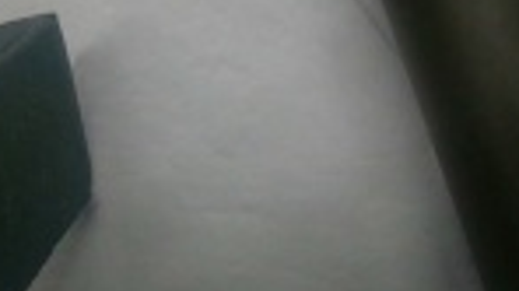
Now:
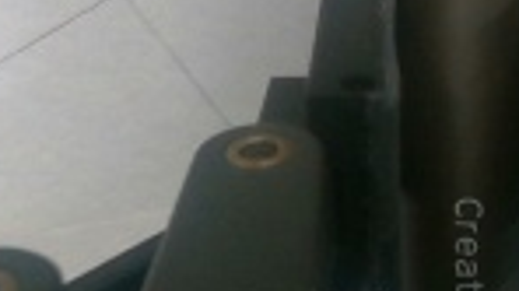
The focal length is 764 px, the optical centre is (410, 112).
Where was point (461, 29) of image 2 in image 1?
moved
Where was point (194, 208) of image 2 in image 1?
on the gripper
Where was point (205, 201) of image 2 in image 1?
on the gripper
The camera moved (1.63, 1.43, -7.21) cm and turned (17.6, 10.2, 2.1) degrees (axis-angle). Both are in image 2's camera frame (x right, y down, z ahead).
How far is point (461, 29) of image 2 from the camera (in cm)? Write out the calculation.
In image 1: it moved, so can't triangulate
Depth by eye: about 9.7 cm
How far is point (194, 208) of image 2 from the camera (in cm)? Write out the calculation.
In image 1: it moves with the camera, so can't triangulate
Depth by eye: about 7.0 cm
